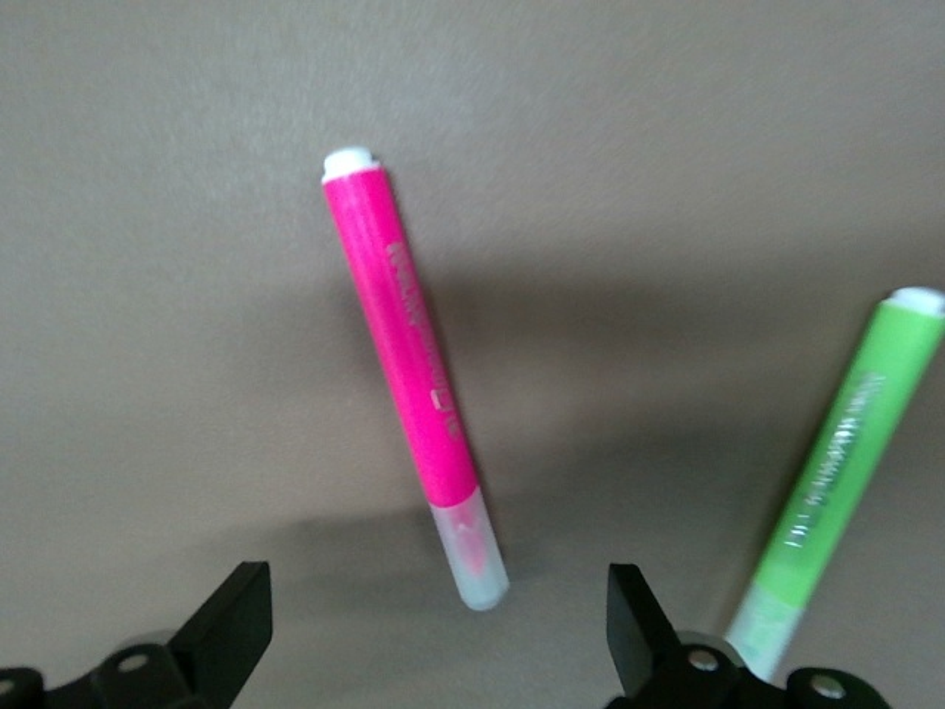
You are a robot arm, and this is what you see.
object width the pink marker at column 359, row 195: 0.015 m
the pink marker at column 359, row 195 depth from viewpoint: 0.142 m
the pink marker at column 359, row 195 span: 0.139 m
